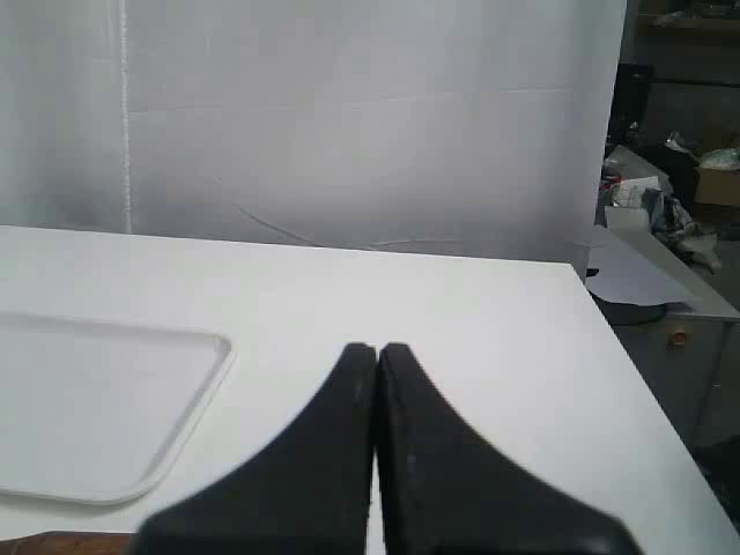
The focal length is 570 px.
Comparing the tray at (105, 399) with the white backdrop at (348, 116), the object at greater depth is the white backdrop.
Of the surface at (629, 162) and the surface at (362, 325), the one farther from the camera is the surface at (629, 162).
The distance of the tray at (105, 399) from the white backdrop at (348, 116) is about 48.1 centimeters.
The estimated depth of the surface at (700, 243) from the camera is 271.4 centimeters.
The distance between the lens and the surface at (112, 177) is 81.8 centimeters.
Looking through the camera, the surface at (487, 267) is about 70.9 centimeters away.
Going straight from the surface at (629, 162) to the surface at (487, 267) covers 278.5 centimeters.
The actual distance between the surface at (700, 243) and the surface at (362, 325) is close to 266.4 centimeters.
